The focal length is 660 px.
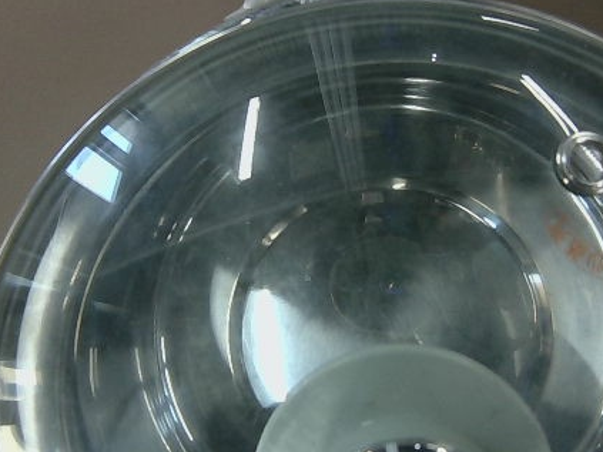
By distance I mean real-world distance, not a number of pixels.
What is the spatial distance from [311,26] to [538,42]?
0.201ft

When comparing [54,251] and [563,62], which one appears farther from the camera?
[54,251]

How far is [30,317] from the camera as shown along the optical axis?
0.20m

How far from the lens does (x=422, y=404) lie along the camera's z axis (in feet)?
0.46

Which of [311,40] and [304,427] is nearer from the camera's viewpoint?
[304,427]

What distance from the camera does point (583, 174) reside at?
0.20 metres

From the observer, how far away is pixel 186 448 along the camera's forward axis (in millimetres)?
255

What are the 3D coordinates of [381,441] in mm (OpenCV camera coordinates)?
(16, 43, 132)

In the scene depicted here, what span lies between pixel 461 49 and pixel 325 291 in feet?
0.41

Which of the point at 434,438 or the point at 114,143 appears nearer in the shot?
the point at 434,438

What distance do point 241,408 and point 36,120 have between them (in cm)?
17.0

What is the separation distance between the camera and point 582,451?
0.25m

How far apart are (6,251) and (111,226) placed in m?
0.03

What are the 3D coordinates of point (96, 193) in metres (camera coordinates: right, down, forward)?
(-0.059, -0.009, 0.194)

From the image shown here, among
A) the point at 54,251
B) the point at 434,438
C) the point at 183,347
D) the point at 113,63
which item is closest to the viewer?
the point at 434,438

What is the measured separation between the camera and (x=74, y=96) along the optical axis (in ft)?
1.05

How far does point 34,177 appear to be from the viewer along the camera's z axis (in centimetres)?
32.8

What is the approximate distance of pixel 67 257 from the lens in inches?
7.74

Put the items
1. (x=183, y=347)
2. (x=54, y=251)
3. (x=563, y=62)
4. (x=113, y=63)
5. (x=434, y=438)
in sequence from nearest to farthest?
(x=434, y=438) → (x=563, y=62) → (x=54, y=251) → (x=183, y=347) → (x=113, y=63)

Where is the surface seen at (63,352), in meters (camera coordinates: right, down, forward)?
(-0.072, 0.039, 0.206)

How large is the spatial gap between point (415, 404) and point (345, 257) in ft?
0.44

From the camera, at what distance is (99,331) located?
0.708 feet
